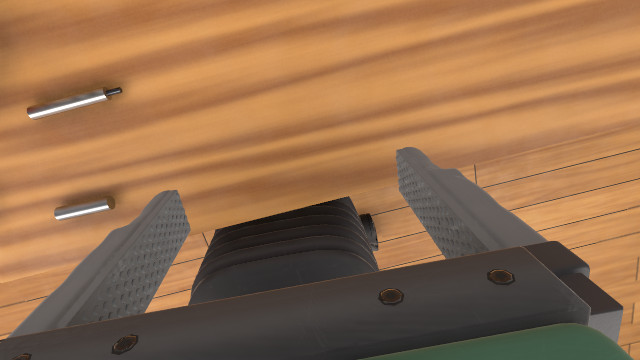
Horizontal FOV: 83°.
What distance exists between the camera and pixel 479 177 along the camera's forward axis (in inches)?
50.64

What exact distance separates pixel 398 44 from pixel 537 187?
1196 mm

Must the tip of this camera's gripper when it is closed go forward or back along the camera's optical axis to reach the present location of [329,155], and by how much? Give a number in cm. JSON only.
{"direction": "forward", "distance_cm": 22.4}

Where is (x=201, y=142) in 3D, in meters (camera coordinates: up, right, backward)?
(0.041, -0.130, -0.394)

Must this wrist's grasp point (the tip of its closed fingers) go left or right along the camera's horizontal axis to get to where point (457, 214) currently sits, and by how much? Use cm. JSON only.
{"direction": "right", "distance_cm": 5.8}

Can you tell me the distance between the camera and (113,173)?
0.401m

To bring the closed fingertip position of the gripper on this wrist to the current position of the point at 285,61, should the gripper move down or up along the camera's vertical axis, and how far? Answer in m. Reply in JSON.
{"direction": "up", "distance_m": 0.127}

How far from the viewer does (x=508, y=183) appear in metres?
1.302

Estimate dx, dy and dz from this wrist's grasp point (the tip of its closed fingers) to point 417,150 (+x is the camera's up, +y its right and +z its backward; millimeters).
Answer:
(20, 62, 13)

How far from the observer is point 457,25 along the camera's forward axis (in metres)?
0.367

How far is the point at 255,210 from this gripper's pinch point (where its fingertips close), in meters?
0.253

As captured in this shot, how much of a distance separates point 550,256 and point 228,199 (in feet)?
1.225

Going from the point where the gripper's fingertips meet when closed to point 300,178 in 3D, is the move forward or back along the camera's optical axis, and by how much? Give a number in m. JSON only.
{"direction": "forward", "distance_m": 0.232}

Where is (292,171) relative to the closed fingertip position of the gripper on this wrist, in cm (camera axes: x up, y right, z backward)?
(1.5, -1.7, -22.8)

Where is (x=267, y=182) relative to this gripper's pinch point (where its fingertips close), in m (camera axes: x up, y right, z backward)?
(0.003, -0.046, -0.231)

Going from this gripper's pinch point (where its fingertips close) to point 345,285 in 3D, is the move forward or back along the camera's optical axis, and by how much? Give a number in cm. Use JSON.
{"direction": "back", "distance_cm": 11.3}

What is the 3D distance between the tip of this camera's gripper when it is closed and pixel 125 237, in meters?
0.078

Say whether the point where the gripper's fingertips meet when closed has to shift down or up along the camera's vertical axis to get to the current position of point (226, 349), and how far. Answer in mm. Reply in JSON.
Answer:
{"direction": "down", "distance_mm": 24}

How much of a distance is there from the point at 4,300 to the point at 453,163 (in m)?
1.695

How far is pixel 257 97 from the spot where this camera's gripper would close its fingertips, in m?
0.223
